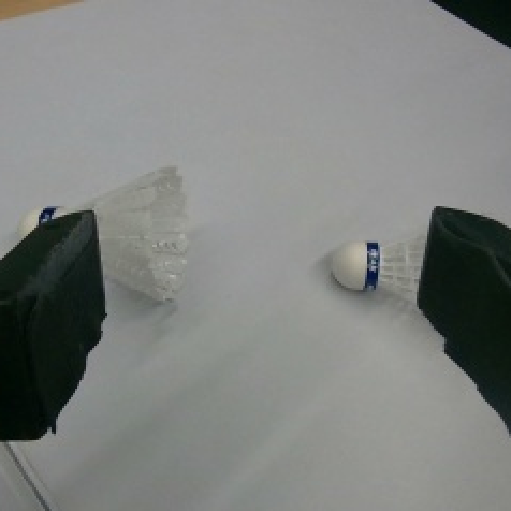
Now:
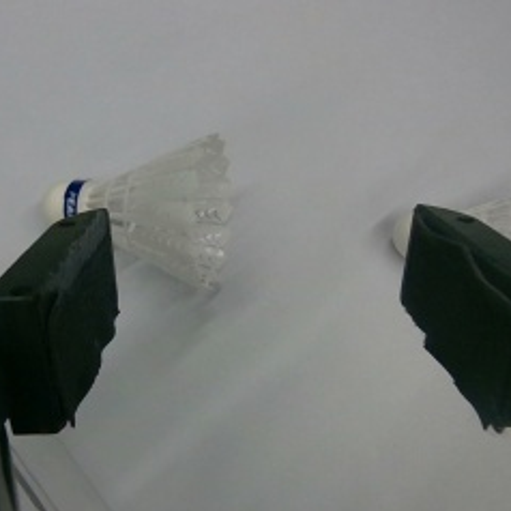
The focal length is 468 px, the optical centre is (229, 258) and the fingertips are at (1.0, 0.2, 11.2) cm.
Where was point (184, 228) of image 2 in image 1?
[146, 251]
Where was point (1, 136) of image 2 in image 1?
out of view
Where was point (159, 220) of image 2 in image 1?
[124, 242]
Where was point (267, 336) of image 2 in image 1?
[221, 350]
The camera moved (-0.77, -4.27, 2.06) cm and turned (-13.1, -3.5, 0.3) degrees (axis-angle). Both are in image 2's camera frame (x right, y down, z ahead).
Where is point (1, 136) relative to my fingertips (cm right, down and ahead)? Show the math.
In image 1: out of view, so can't triangulate
Depth by eye ≈ 23.0 cm
Right of the camera = (x − centre x) × depth / focal length = (1 − 229) × 23.0 / 468 = -11.2 cm
Down from the camera = (y − centre y) × depth / focal length = (136 − 258) × 23.0 / 468 = -6.0 cm
Offset = (right, down, depth) − fingertips = (-11.2, -6.0, 23.0) − (1.0, 0.2, 11.2) = (-12.2, -6.2, 11.8) cm
If I closed now, would that point be between the fingertips? no
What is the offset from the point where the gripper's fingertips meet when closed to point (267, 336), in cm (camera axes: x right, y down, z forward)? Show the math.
In image 1: (221, 350)
Lens distortion: small
Without the rotation = (221, 350) rotated by (13.1, 3.5, -0.3) degrees = (250, 242)
Shift in y = 242 − 336 = -94 px
Pixels from centre = 242 − 258 = -16 px
Depth = (focal length × move down − pixels from centre × move ahead) / shift = (468 × (-4.27) − (-16) × 2.06) / (-94) = (-1998.36 − (-32.96)) / (-94) = -1965.4 / (-94) = 20.9 cm
Right of the camera = (x − centre x) × depth / focal length = (267 − 229) × 20.9 / 468 = 1.7 cm
Down from the camera = (y − centre y) × depth / focal length = (336 − 258) × 20.9 / 468 = 3.5 cm
Offset = (right, down, depth) − fingertips = (1.7, 3.5, 20.9) − (1.0, 0.2, 11.2) = (0.7, 3.3, 9.7) cm
If I closed now, would that point be between the fingertips? no
